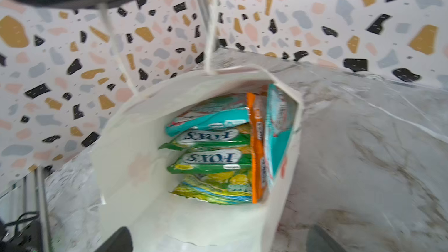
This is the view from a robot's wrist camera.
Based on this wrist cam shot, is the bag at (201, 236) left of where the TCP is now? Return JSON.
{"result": true}
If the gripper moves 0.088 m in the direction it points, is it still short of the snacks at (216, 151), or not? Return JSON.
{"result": true}
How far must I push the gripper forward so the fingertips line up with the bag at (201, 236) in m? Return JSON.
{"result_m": 0.096}
